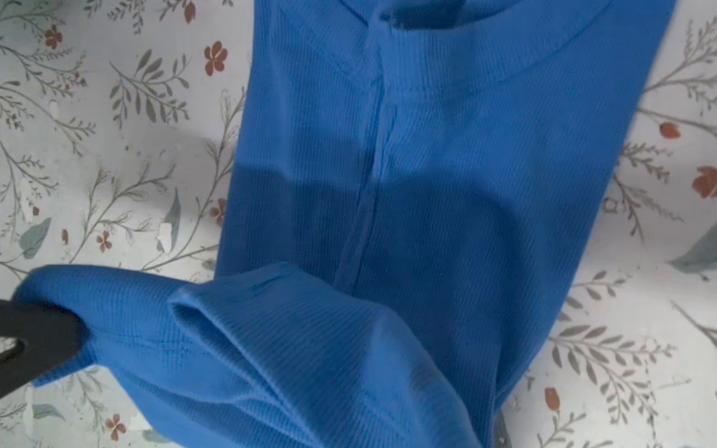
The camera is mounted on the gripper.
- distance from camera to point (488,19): 17 cm
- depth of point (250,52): 25 cm
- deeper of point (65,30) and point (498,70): Point (65,30)
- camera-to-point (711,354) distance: 14 cm
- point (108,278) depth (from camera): 17 cm
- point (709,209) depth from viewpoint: 14 cm
